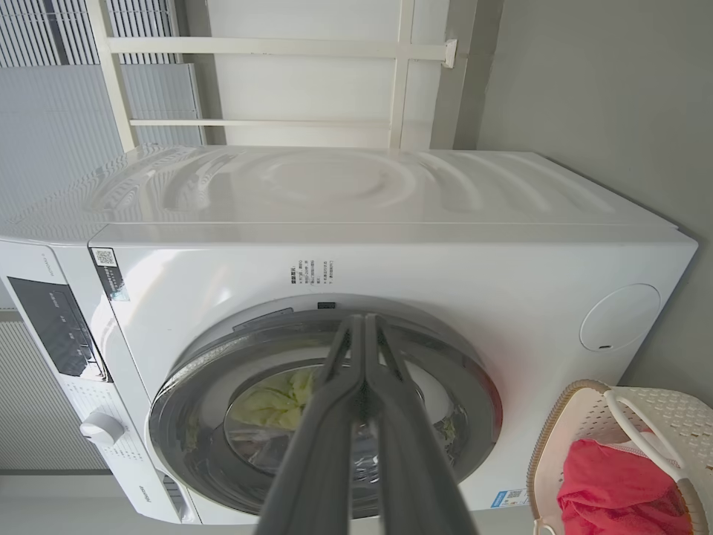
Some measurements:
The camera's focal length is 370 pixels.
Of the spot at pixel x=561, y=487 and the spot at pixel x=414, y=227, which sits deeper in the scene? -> The spot at pixel x=561, y=487
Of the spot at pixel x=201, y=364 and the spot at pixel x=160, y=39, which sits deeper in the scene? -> The spot at pixel x=160, y=39
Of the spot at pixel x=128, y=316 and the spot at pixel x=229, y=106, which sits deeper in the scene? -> The spot at pixel x=229, y=106
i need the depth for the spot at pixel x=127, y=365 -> 16.9 inches
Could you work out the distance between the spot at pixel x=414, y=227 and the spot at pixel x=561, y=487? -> 16.6 inches
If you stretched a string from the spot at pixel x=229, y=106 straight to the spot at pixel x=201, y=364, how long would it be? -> 35.1 inches
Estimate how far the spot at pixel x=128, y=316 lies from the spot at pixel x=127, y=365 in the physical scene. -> 3.2 inches
